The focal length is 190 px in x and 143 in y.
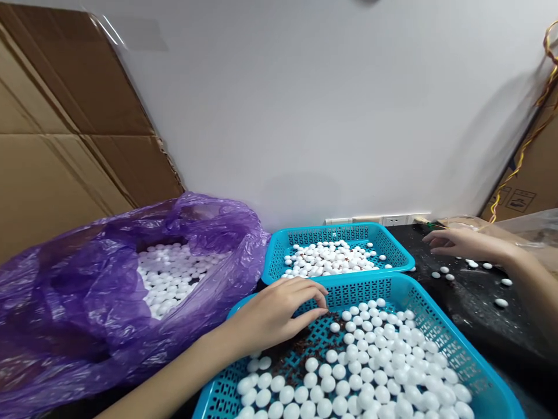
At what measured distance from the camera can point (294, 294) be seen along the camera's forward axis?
232 millimetres

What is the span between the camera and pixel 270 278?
0.350m

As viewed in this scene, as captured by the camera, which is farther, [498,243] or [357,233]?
[357,233]

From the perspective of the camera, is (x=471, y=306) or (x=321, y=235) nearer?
(x=471, y=306)

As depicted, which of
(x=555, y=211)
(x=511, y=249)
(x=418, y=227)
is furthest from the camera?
(x=418, y=227)

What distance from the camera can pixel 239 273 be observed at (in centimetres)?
30.3

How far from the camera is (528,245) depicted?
31.2cm

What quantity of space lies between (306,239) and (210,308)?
0.269m

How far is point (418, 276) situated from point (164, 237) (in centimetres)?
56.6

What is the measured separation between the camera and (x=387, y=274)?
0.278 metres

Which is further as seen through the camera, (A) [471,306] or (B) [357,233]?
(B) [357,233]

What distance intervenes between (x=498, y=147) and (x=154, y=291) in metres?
0.913

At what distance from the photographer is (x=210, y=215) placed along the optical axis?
0.504 m

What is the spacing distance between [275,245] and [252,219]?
12.1 centimetres

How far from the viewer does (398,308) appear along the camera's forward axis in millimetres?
273

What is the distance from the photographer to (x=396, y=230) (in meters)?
0.509

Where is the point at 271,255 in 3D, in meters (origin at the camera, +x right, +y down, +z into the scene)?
(-0.011, 0.125, 0.408)

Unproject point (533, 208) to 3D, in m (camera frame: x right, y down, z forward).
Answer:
(0.648, -0.001, 0.315)

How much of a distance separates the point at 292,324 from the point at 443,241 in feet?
1.037

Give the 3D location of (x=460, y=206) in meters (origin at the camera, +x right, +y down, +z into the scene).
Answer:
(0.581, -0.010, 0.467)

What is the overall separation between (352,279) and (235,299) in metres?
0.178

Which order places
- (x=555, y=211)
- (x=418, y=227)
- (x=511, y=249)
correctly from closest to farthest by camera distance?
(x=511, y=249)
(x=555, y=211)
(x=418, y=227)

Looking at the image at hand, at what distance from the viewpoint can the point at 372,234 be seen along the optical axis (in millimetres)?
457
